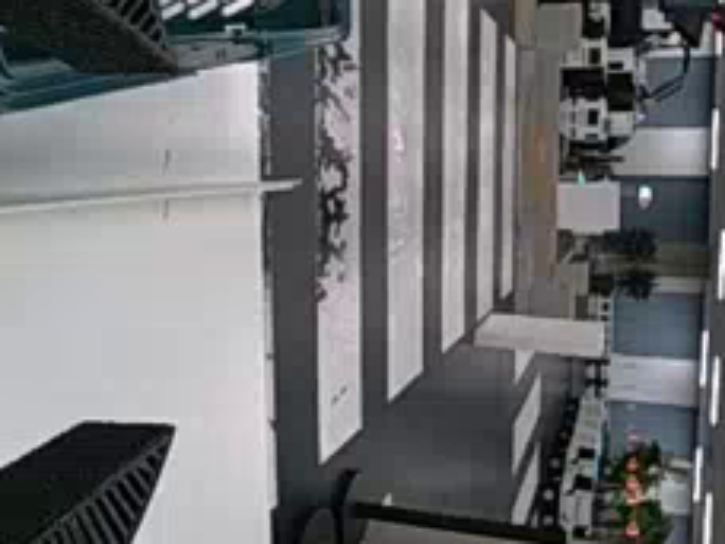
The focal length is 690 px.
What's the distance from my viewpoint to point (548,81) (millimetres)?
~7228 mm
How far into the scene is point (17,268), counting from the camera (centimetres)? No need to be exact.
~42 cm
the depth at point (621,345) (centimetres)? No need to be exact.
~1314 cm
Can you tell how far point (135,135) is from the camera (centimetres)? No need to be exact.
~53 cm
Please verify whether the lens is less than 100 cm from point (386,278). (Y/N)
N
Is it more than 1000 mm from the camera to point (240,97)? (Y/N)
N
